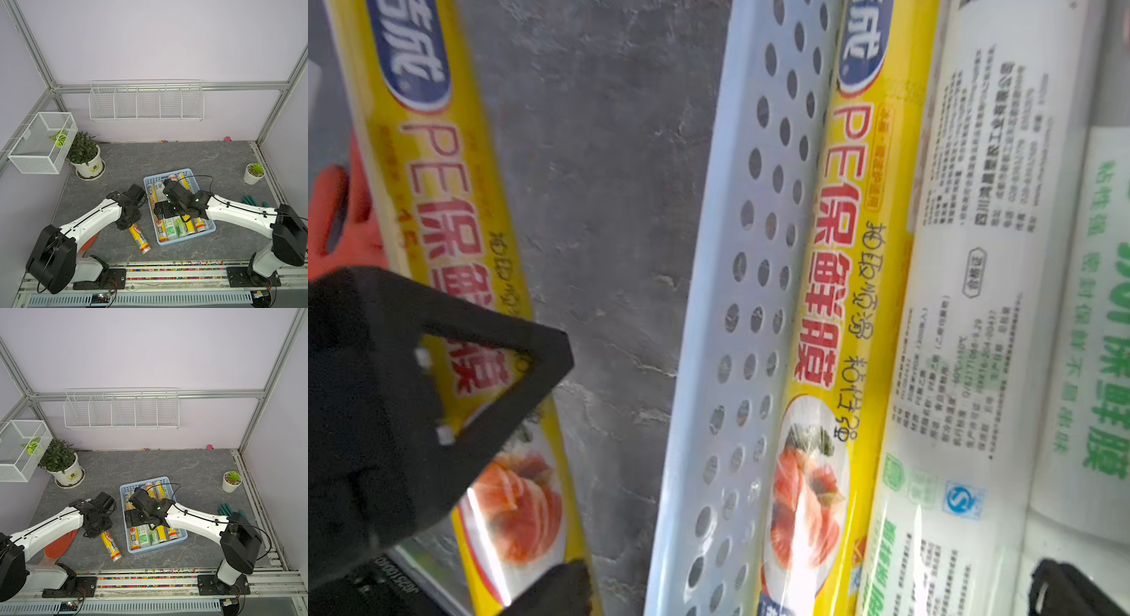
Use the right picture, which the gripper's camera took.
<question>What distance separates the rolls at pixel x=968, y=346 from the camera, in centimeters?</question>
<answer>13.1 centimeters.</answer>
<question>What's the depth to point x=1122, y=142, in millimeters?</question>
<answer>117 millimeters.</answer>
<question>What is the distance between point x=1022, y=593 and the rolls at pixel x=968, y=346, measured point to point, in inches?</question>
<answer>2.7 inches.</answer>
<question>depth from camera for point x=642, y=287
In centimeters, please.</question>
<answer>24.8 centimeters.</answer>
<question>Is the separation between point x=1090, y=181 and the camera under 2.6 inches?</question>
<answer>No.</answer>
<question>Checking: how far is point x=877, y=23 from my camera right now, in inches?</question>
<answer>6.2 inches.</answer>
